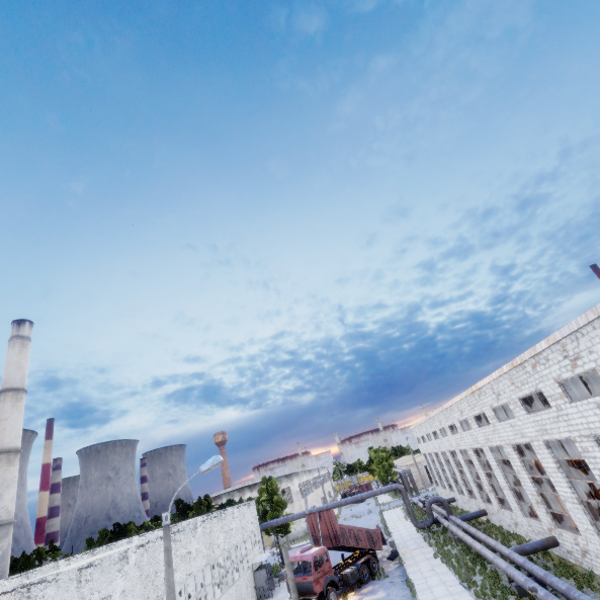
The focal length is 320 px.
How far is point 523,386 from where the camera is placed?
18978mm

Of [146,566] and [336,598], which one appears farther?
[336,598]

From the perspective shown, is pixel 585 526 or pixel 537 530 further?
pixel 537 530

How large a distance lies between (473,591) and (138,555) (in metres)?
20.1

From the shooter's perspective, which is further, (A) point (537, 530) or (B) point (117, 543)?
(B) point (117, 543)

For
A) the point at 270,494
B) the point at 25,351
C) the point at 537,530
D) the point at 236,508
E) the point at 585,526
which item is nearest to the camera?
the point at 585,526

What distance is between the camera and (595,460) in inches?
595

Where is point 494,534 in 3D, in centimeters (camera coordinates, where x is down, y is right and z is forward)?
(2027, 1671, 2760)

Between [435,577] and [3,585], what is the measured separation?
3469cm

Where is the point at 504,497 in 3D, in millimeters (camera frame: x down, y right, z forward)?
(16845, 17373, 27345)

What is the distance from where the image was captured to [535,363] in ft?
56.5

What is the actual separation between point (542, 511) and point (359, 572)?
14.6 metres

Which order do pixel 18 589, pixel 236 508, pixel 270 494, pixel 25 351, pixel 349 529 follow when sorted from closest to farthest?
pixel 18 589
pixel 349 529
pixel 236 508
pixel 25 351
pixel 270 494

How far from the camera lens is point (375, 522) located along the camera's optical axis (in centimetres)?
4865

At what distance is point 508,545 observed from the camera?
80.3 feet

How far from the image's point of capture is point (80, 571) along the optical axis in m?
13.7

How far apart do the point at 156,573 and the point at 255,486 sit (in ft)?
143

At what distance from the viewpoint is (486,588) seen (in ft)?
63.9

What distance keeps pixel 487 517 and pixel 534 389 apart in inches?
914

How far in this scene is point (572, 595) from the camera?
46.6 ft

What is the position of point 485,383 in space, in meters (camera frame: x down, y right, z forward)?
(6.05, 13.20, 23.09)

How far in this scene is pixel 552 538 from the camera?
67.9ft

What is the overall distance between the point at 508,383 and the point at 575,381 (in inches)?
1149
